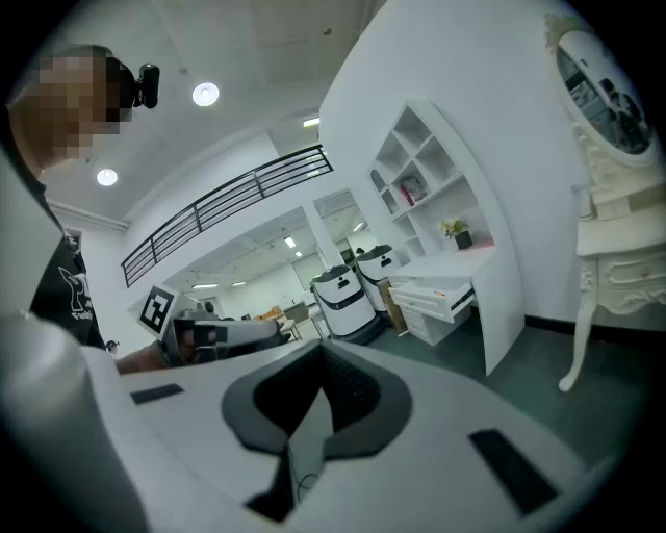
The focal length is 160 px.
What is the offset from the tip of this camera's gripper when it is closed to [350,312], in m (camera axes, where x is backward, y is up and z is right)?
(-1.866, -0.545, 0.321)

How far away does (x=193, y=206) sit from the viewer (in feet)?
9.200

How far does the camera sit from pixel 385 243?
252.3 cm

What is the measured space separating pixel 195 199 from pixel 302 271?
180.70 inches

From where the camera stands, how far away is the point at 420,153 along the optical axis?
95.5 centimetres

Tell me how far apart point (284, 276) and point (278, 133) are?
509.1 centimetres

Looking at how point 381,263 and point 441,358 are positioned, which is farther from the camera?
point 381,263

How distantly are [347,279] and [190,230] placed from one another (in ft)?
11.325

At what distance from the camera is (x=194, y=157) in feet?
9.196

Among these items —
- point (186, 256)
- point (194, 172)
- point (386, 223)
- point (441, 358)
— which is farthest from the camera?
point (194, 172)

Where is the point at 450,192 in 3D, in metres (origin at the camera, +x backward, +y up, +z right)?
(-1.069, 0.638, 1.064)

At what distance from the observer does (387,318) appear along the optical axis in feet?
6.678

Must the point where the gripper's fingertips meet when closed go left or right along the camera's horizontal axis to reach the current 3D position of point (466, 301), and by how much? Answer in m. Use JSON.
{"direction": "right", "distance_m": 0.751}

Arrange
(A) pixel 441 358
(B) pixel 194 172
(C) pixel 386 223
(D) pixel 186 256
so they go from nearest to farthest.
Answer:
1. (A) pixel 441 358
2. (C) pixel 386 223
3. (D) pixel 186 256
4. (B) pixel 194 172

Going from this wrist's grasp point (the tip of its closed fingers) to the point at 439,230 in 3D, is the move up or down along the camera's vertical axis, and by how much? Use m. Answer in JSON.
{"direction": "up", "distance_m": 0.420}

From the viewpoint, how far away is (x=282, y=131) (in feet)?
11.140

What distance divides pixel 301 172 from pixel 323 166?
0.493 metres

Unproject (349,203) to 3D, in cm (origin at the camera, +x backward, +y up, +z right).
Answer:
(-403.1, 169.3, 62.6)

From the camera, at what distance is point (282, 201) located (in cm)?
281.3

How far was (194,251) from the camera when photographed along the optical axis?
2.635 m

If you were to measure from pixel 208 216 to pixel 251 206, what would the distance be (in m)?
1.100

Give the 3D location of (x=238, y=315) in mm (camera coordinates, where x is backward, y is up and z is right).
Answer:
(-6126, -2129, -3738)

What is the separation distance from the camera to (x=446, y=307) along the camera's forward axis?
648 mm

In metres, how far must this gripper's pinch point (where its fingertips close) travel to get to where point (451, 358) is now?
1.548

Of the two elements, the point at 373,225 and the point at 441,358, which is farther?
the point at 373,225

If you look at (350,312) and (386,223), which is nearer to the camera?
(350,312)

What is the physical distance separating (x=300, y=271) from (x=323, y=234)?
393.2 centimetres
